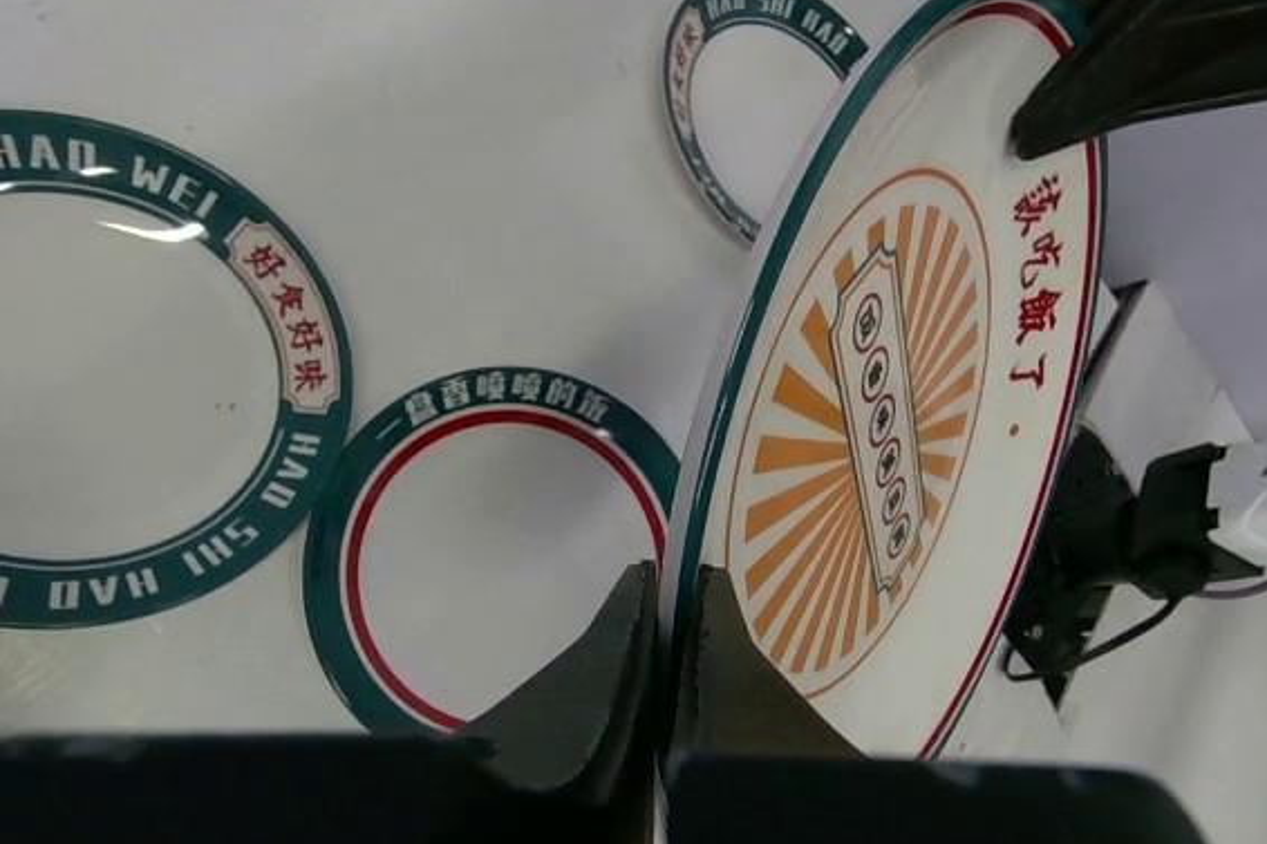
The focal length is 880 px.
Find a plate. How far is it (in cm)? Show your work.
Position in the image: (444, 529)
Opposite edges: (323, 667), (614, 399)
Size in the image = √((614 - 323)² + (667 - 399)²) = 396 px
True size ≈ 19.3 cm
Distance from the camera = focal length × true size / size in the image = 880 × 19.3 / 396 = 42.9 cm
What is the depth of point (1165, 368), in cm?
77.3
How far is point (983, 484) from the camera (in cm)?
25.1
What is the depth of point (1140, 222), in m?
0.750
